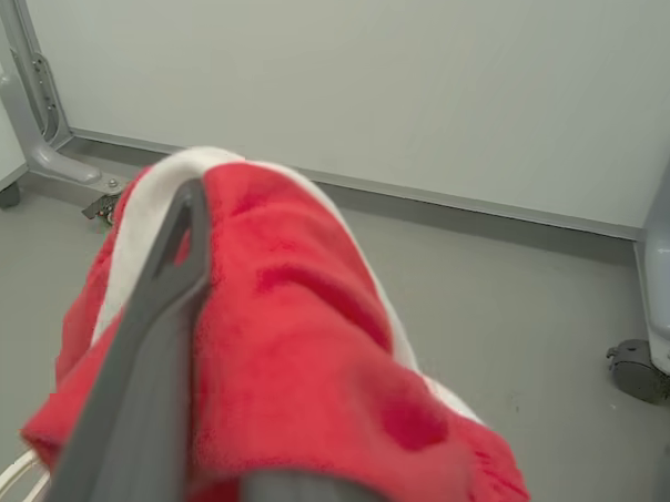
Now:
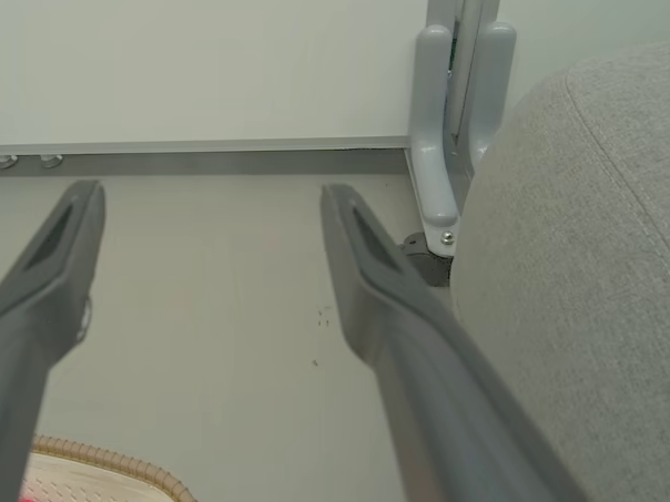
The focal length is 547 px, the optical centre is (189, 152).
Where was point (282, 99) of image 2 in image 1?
[503, 163]
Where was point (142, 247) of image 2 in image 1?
hidden
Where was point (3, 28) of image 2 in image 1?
[235, 49]
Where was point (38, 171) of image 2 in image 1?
hidden
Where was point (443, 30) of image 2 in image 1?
out of view
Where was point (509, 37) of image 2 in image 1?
out of view
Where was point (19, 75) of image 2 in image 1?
[237, 93]
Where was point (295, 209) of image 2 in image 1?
[493, 278]
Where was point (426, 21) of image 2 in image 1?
out of view
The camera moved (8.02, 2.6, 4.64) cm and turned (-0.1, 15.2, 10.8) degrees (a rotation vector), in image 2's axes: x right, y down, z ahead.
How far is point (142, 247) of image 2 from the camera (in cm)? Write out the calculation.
Same point in image 1: hidden, so can't triangulate
Estimated depth: about 75.5 cm
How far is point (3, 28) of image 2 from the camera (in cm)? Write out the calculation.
Same point in image 1: (235, 49)
Lens distortion: small
Without the rotation = (235, 49) rotated by (0.1, -15.2, -10.8) degrees = (69, 53)
Disparity in x = 69 - 3 = 66 px
Pixels from centre = 69 - 189 = -120 px
Depth = (focal length * move right - pixels from centre * move ahead) / disparity = (547 * 8.02 - (-120) * 4.64) / 66 = (4386.94 - (-556.8)) / 66 = 4943.74 / 66 = 74.9 cm
